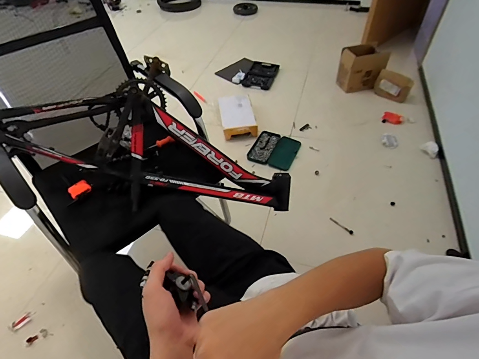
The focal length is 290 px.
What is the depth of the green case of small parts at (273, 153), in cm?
168.4
